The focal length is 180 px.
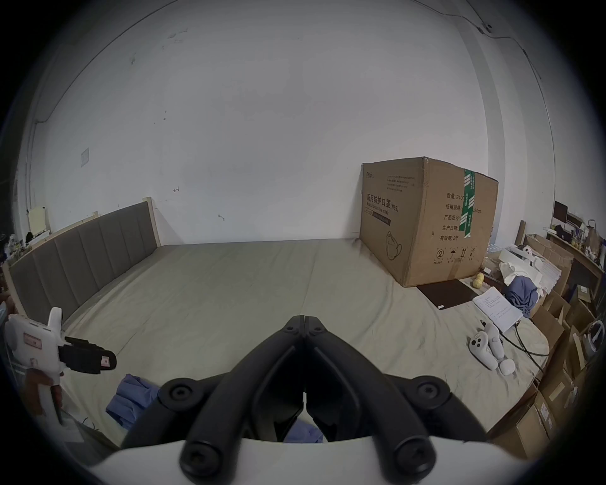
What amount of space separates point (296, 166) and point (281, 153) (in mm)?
123

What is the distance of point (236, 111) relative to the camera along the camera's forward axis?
0.867 m

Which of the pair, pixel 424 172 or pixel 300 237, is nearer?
pixel 424 172

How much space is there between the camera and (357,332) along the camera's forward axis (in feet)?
1.447

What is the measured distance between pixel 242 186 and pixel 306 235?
51.7 cm

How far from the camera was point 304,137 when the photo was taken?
0.958m

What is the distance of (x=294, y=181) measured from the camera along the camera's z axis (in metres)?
1.054

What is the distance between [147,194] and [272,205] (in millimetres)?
995

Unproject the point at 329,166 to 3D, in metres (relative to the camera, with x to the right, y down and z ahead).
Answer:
(0.161, -0.468, 1.031)

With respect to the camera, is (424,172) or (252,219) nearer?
(424,172)

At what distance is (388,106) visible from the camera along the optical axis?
2.875 feet

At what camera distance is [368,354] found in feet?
1.209

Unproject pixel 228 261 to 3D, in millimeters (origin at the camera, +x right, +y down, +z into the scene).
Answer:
(-377, 93, 863)

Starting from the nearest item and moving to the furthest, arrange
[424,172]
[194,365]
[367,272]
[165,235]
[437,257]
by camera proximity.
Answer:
[194,365]
[424,172]
[437,257]
[367,272]
[165,235]

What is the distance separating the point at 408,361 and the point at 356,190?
99.1 centimetres

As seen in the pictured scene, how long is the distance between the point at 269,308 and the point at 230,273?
29.8 cm

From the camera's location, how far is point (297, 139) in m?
0.963

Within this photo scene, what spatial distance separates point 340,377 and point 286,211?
1.095 metres

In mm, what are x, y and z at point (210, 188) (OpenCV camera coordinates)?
(-595, -348, 1031)

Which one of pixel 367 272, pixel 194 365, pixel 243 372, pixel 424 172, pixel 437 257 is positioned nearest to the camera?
pixel 243 372

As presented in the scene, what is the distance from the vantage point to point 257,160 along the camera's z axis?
99.3 centimetres

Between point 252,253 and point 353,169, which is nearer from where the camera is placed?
point 252,253

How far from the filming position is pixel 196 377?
28.8 centimetres
